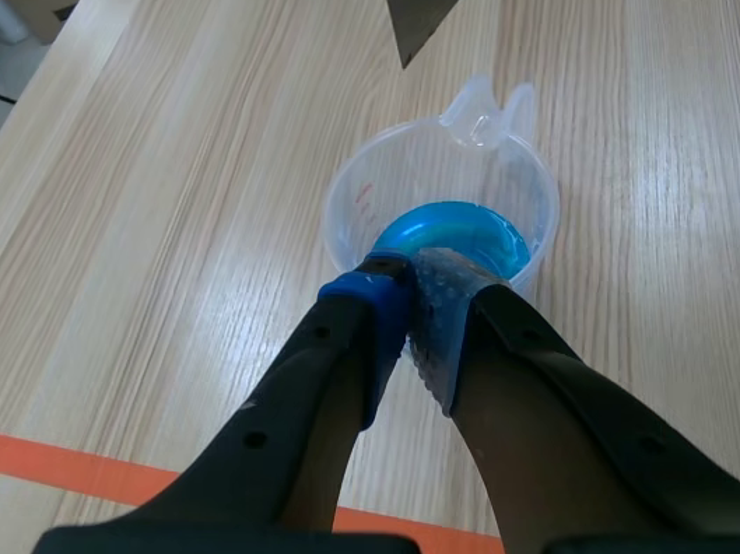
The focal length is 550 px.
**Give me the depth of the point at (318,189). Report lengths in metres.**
0.347 m

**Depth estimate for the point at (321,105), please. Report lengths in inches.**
15.1 in

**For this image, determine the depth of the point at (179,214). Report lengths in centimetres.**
36.3 cm

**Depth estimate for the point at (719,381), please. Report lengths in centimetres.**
24.6 cm

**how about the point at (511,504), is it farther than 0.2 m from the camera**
no

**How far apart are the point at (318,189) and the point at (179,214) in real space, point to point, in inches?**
3.8 in

